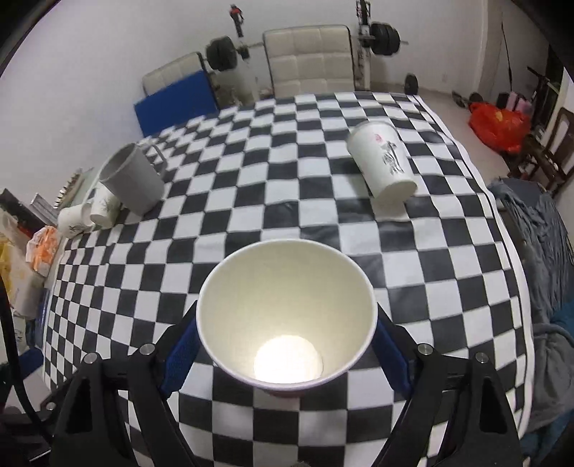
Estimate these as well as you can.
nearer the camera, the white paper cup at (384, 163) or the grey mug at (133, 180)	the white paper cup
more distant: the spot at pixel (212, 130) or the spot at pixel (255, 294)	the spot at pixel (212, 130)
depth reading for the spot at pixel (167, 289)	253 mm
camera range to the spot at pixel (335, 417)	158 mm
